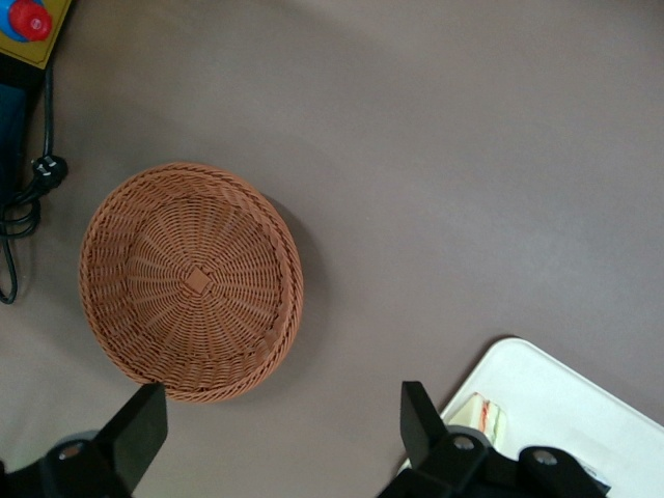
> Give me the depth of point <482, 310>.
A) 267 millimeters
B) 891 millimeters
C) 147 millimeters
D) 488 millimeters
D
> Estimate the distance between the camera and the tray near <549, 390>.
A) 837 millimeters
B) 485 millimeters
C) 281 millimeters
B
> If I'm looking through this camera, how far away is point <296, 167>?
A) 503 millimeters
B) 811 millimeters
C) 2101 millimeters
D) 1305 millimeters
A
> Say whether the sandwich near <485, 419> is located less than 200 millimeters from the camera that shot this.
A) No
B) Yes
A
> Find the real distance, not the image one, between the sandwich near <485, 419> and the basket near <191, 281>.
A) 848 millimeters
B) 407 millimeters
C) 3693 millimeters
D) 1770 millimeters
B
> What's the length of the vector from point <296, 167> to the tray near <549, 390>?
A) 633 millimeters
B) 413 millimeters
B
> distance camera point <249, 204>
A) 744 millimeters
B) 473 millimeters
B
